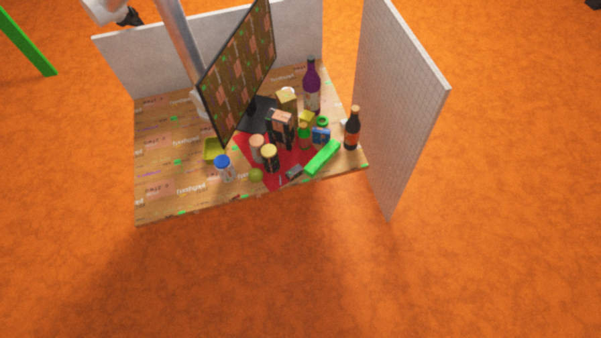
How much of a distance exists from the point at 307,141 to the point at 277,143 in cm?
13.1

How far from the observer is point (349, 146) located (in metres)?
1.367

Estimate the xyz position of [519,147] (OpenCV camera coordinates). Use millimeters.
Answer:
(1446, -140, 2201)

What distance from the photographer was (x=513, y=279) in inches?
69.91

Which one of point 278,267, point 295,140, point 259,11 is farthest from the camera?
point 278,267

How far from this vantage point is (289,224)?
1.996m

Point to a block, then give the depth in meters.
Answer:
[307,118], 1.428 meters

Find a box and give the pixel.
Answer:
(294, 172)

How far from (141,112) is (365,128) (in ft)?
3.869

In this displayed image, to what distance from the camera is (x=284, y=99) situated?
1.292 meters

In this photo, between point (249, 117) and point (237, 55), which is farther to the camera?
point (249, 117)

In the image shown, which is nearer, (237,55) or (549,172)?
(237,55)

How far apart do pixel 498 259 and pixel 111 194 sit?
2.367 m

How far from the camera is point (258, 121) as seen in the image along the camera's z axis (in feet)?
4.874

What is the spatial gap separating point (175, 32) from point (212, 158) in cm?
50.0

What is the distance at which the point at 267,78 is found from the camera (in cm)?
163.9

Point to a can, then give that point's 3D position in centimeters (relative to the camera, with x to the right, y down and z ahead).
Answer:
[270,158], at (-11.2, -3.9, 125.6)

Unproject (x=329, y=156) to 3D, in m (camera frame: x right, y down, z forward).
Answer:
(0.115, -0.050, 1.342)

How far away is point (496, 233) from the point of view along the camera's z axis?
190.9cm

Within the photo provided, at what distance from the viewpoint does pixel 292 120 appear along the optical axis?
1.289m
